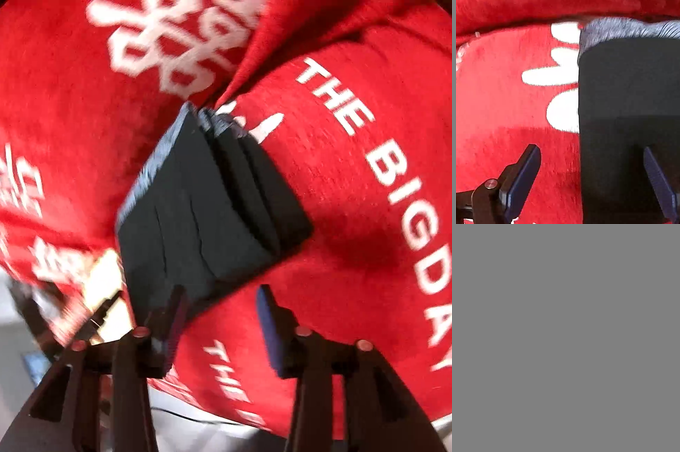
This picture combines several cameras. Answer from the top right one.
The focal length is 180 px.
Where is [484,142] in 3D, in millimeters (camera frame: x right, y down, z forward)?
(-114, 42, 229)

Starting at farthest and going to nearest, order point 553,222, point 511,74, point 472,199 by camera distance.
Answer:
point 511,74 > point 553,222 > point 472,199

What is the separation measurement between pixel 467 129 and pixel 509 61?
119mm

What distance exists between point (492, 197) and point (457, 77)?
271 millimetres

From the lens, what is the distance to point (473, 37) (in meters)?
0.303

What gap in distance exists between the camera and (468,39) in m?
0.306

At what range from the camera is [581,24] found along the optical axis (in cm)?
25.9

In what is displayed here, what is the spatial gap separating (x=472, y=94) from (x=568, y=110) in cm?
15.4

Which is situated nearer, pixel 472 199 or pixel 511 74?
pixel 472 199

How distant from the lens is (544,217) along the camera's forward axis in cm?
18.5

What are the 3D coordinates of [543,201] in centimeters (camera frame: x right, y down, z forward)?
(-3.0, 10.0, 19.0)

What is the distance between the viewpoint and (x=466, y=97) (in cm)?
25.6

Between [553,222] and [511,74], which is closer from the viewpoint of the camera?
[553,222]

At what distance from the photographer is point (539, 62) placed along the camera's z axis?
0.830 feet

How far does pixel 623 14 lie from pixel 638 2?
3.4 cm

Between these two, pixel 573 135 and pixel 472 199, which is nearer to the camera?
pixel 472 199

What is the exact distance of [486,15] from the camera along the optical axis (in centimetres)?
25.6

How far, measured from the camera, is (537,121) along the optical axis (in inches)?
8.76

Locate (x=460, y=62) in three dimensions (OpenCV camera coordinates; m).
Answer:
(-0.200, -0.086, 0.290)

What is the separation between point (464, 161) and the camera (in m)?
0.228

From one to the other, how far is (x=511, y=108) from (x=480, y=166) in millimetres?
90

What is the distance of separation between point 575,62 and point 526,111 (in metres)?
0.091

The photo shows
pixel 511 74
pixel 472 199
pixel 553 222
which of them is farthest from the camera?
pixel 511 74
